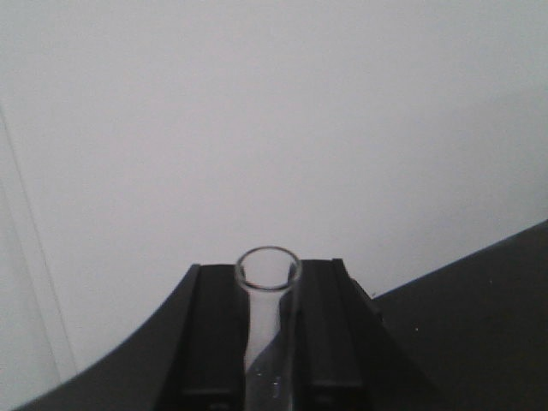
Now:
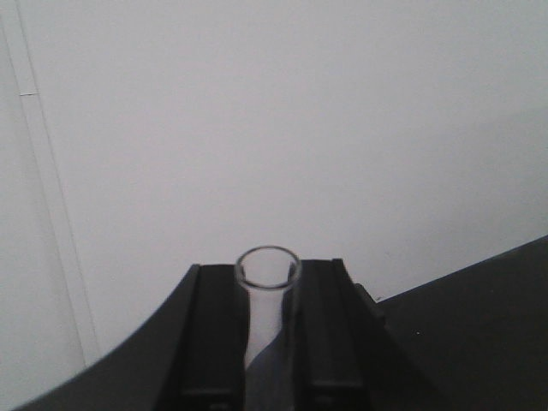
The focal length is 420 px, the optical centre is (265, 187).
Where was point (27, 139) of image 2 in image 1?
out of view
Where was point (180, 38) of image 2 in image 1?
[149, 22]
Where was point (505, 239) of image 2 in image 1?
[501, 227]
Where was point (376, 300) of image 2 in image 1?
[371, 296]
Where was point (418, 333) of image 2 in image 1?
[416, 328]
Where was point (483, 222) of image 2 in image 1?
[478, 210]
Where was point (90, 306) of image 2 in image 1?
[62, 315]
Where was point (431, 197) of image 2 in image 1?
[424, 186]
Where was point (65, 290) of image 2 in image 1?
[33, 300]
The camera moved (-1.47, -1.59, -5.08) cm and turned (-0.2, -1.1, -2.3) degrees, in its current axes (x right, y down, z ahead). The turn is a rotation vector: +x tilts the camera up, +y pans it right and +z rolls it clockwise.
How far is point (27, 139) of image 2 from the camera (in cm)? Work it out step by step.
Match in image 1: out of view, so can't triangulate
Depth ~ 64.9 cm
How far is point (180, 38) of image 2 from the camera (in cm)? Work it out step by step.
Match in image 1: (149, 22)
Lens distortion: small
Corrected for the turn = (149, 22) rotated by (0.2, 1.1, 2.3) degrees = (164, 17)
Parallax in y = 17 - 38 = -21 px
Pixels from centre = 17 - 187 = -170 px
Depth = (focal length * move down - pixels from centre * move ahead) / parallax = (420 * (-1.59) - (-170) * (-5.08)) / (-21) = (-667.8 - 863.6) / (-21) = -1531.4 / (-21) = 72.9 cm
